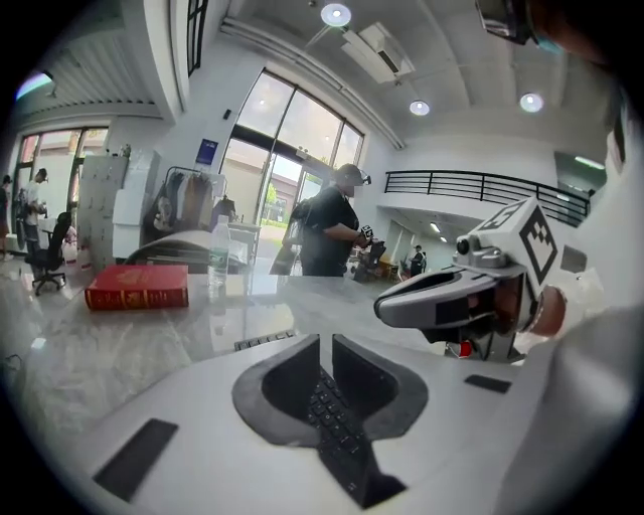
**Nearer to camera: point 315,142, or point 426,223?**
Point 315,142

**what is distance between point 426,223 and point 332,264**
5.49 m

**Is point 332,264 less than 0.4 m away from where the picture was taken? Answer yes or no.**
No

**Determine whether point 245,173 or point 329,193 is closer to the camera.**
Point 329,193

